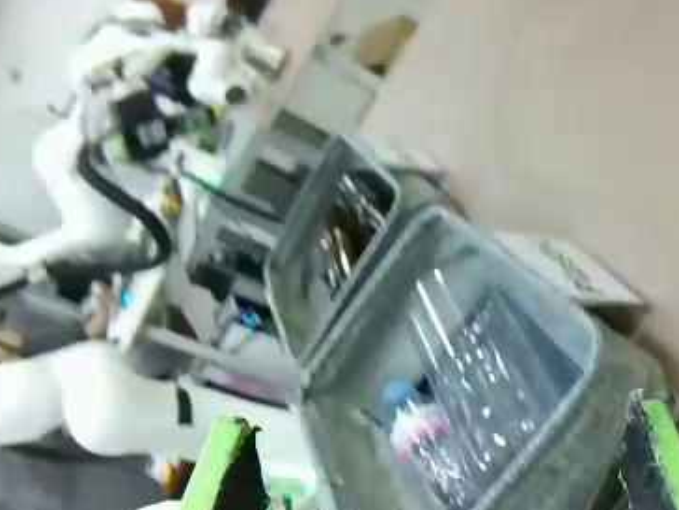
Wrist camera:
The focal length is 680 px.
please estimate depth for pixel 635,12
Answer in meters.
0.566 m
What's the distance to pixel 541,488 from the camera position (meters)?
0.355 m
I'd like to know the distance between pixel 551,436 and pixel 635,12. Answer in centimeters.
42.5 cm
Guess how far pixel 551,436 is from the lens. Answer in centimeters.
34.4 cm
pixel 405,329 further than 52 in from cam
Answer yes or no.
no
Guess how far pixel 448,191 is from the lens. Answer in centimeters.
73.8 cm
